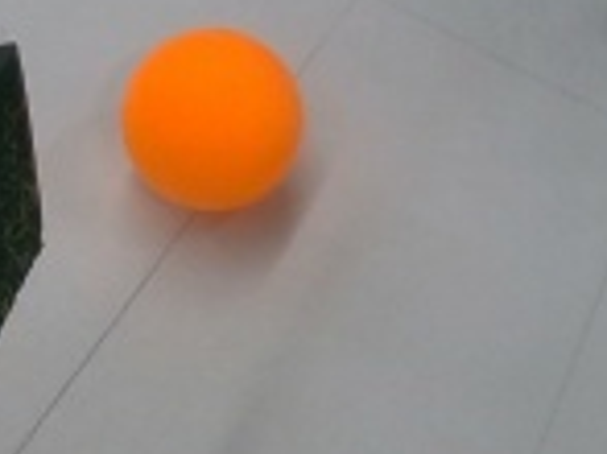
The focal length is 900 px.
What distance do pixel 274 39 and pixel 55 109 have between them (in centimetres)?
6.1

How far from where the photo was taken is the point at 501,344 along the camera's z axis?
20.4 cm

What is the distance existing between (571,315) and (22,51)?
150 millimetres

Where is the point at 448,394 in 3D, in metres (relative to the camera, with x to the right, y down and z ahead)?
(0.031, 0.036, 0.196)

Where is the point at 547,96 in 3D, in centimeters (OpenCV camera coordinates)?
(6.7, -3.6, 24.2)

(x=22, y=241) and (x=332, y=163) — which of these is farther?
(x=332, y=163)

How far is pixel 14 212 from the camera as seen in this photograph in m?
0.100

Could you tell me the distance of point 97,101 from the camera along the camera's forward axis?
0.726 ft

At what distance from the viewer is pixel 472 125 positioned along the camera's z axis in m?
0.234

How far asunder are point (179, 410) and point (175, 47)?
0.075m

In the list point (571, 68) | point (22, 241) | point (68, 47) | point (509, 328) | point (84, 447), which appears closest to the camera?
point (22, 241)

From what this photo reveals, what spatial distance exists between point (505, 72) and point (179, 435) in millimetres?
132

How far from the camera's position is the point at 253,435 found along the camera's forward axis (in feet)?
0.609

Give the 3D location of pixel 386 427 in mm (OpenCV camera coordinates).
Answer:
(17, 42, 191)

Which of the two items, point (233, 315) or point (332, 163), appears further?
point (332, 163)

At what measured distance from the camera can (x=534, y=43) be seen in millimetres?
252

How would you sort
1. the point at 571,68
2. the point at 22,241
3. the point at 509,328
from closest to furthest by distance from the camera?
the point at 22,241, the point at 509,328, the point at 571,68

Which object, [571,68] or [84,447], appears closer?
[84,447]

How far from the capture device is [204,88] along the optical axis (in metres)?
0.182

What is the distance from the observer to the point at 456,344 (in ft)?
0.663

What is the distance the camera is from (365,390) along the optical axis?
0.636ft

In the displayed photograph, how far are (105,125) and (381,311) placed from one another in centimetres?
8.0
